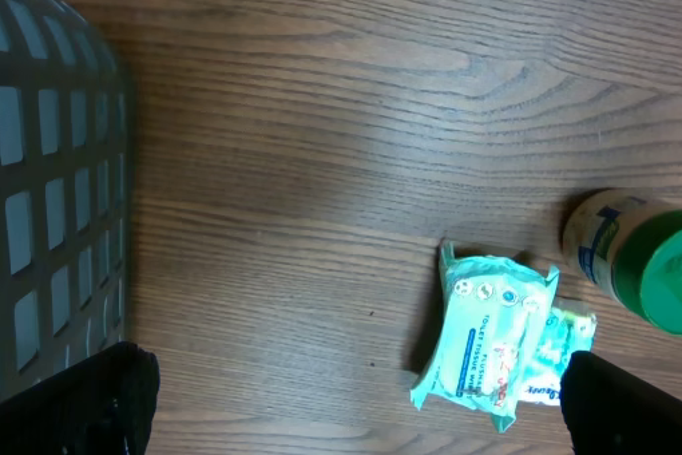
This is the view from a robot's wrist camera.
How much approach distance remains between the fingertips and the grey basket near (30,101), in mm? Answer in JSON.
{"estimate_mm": 72}
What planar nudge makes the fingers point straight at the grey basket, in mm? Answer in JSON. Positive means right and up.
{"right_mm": -105, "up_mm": 44}
